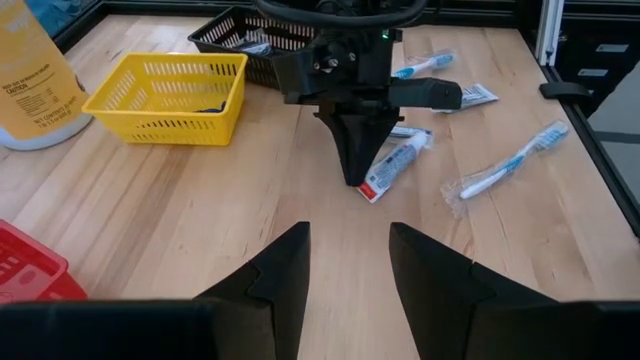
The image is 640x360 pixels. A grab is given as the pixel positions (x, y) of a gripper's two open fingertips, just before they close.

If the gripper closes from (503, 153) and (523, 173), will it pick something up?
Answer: Yes

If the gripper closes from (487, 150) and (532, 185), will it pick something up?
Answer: Yes

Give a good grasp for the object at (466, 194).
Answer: [[498, 143], [542, 174]]

